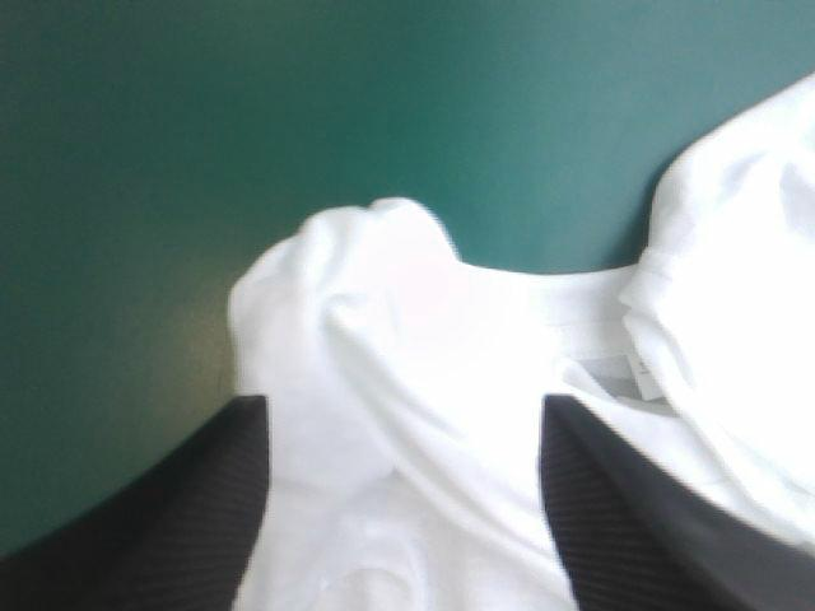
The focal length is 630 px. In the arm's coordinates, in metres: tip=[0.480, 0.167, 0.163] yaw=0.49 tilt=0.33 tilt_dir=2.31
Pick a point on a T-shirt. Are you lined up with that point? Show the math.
T-shirt: at (405, 362)
Spot straight below the gripper: (429, 358)
Error right in the image ≈ -0.008 m
Error up in the image ≈ -0.002 m
Image right, in the arm's axes = (cos(yaw), sin(yaw)) = (cos(0.49), sin(0.49)) = (0.882, 0.471)
Image up, in the arm's axes = (-sin(yaw), cos(yaw)) = (-0.471, 0.882)
Move = error right × image right + error up × image up = -0.008 × (0.882, 0.471) + (-0.002) × (-0.471, 0.882) = (-0.006, -0.006) m
Target = tip + move = (0.480, 0.167) + (-0.006, -0.006) = (0.474, 0.161) m
Distance to move = √((-0.006)² + (-0.006)²) = 0.008 m
Lined up (within 0.02 m)? 0.008 < 0.02, so yes
